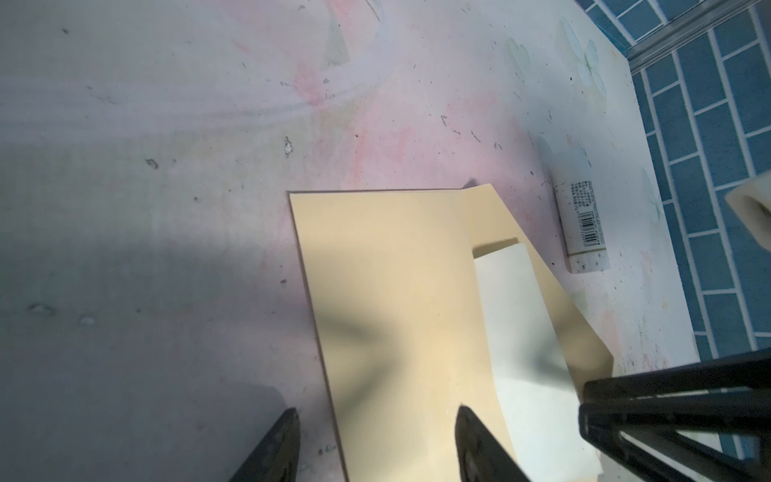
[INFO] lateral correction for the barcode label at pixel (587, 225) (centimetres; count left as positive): -17.4
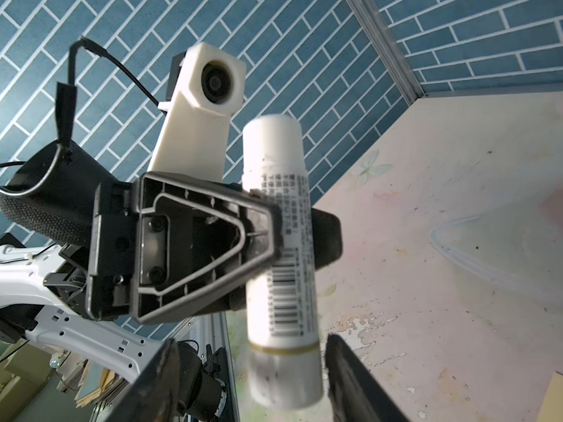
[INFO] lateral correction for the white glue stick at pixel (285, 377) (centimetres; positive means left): -1.2
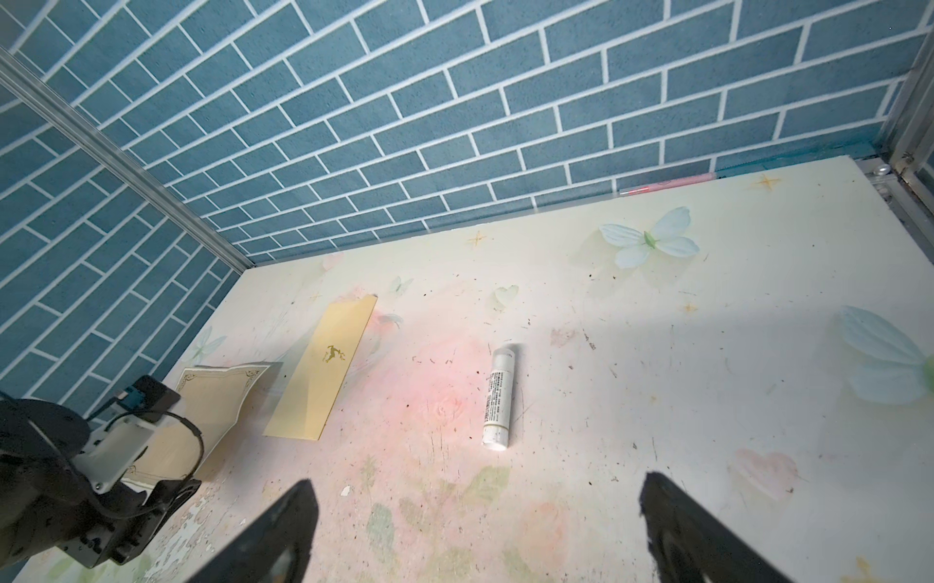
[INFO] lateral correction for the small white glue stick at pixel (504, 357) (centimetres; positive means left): -3.6
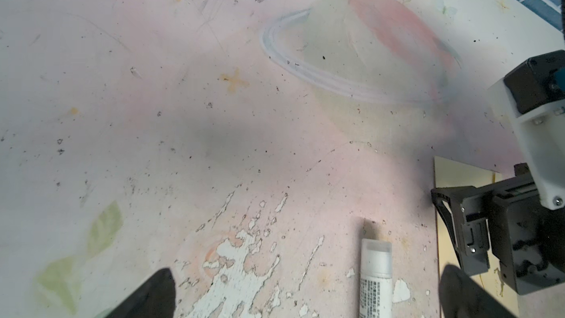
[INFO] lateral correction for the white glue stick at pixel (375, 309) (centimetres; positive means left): -5.7
